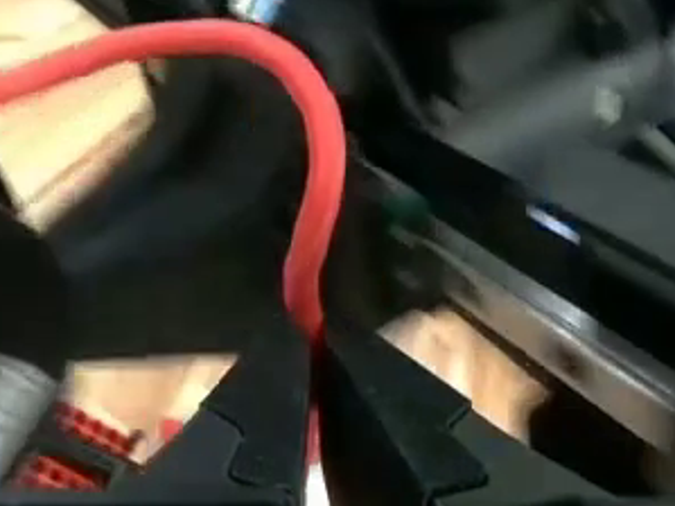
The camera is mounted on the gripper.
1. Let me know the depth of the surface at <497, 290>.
It's about 12.2 cm away.
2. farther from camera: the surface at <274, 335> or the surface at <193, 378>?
The surface at <193, 378> is deeper.
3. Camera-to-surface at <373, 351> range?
Roughly 8.8 cm from the viewpoint.
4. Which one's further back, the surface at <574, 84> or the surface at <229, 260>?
My answer is the surface at <574, 84>.
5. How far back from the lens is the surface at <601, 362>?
It's 10.9 cm away.
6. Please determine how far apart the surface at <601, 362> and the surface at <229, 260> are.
~6.3 cm
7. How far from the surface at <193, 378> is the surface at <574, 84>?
Around 28.6 cm, point to point.
